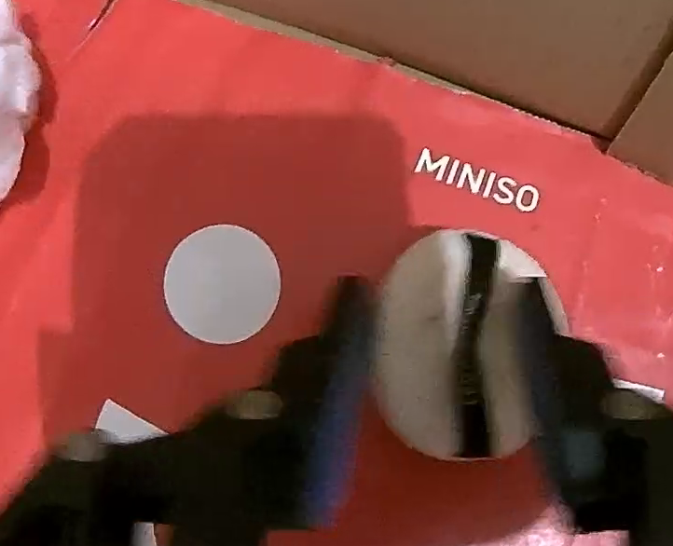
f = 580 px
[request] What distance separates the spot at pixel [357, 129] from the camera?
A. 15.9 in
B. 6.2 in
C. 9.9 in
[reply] B.
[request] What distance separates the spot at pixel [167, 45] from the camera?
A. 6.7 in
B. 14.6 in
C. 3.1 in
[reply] A.
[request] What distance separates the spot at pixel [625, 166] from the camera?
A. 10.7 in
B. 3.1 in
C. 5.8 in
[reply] C.
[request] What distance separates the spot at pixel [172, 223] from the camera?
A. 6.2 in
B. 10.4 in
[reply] A.
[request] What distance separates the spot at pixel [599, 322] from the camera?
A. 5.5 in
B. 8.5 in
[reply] A.
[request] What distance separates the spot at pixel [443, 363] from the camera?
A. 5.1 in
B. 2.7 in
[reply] A.
